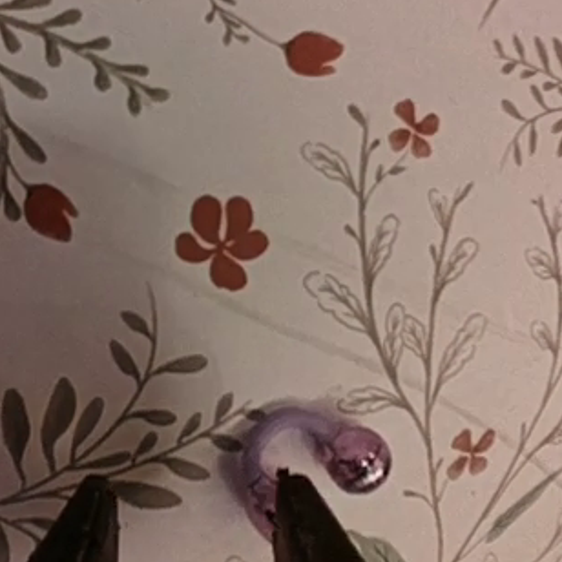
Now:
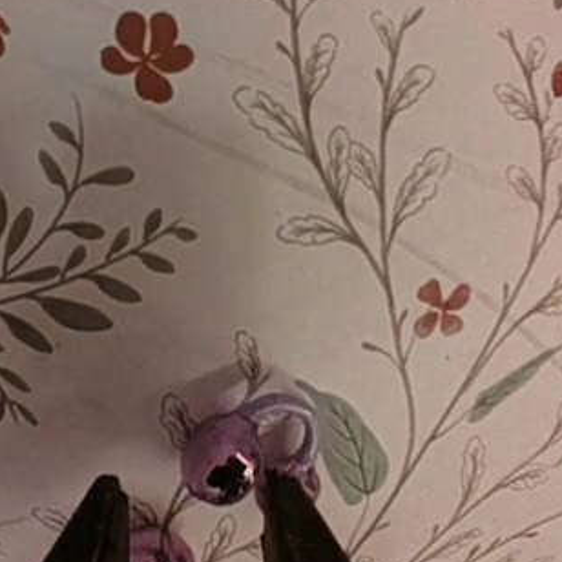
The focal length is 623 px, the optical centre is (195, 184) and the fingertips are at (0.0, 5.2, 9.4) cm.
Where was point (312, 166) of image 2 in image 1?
[372, 342]
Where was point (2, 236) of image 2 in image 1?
[70, 426]
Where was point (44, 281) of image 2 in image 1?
[114, 467]
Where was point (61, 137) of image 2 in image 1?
[133, 327]
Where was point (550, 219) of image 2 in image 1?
out of view
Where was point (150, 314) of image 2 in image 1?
[217, 488]
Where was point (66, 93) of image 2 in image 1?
[139, 282]
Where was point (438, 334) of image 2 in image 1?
[467, 474]
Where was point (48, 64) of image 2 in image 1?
[119, 251]
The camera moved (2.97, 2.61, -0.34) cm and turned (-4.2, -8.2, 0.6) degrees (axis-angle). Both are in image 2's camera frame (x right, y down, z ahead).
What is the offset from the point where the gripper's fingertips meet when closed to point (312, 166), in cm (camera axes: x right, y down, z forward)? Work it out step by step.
Match in image 1: (372, 342)
Lens distortion: significant, but it mostly cancels in the depth
Without the rotation = (372, 342) rotated by (4.2, 8.2, -0.6) degrees = (471, 299)
Parallax in x = 471 - 312 = 159 px
Pixels from centre = 471 - 195 = 276 px
Depth = (focal length · move right - pixels from centre · move ahead) / parallax = (623 · 2.97 - 276 · (-0.34)) / 159 = (1850.31 - (-93.84)) / 159 = 1944.15 / 159 = 12.2 cm
Right of the camera = (x - centre x) · depth / focal length = (312 - 195) · 12.2 / 623 = 2.3 cm
Down from the camera = (y - centre y) · depth / focal length = (166 - 184) · 12.2 / 623 = -0.4 cm
Offset = (right, down, depth) - fingertips = (2.3, -0.4, 12.2) - (0.0, 5.2, 9.4) = (2.3, -5.6, 2.8) cm
If I closed now, would that point be between the fingertips? no
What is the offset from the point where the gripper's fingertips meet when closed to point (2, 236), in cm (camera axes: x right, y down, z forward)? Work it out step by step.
Match in image 1: (70, 426)
Lens distortion: significant, but it mostly cancels in the depth
Without the rotation = (70, 426) rotated by (4.2, 8.2, -0.6) degrees = (165, 372)
Parallax in x = 165 - 2 = 163 px
Pixels from centre = 165 - 195 = -30 px
Depth = (focal length · move right - pixels from centre · move ahead) / parallax = (623 · 2.97 - (-30) · (-0.34)) / 163 = (1850.31 - 10.2) / 163 = 1840.11 / 163 = 11.3 cm
Right of the camera = (x - centre x) · depth / focal length = (2 - 195) · 11.3 / 623 = -3.5 cm
Down from the camera = (y - centre y) · depth / focal length = (236 - 184) · 11.3 / 623 = 0.9 cm
Offset = (right, down, depth) - fingertips = (-3.5, 0.9, 11.3) - (0.0, 5.2, 9.4) = (-3.5, -4.3, 1.9) cm
If I closed now, would that point be between the fingertips? no
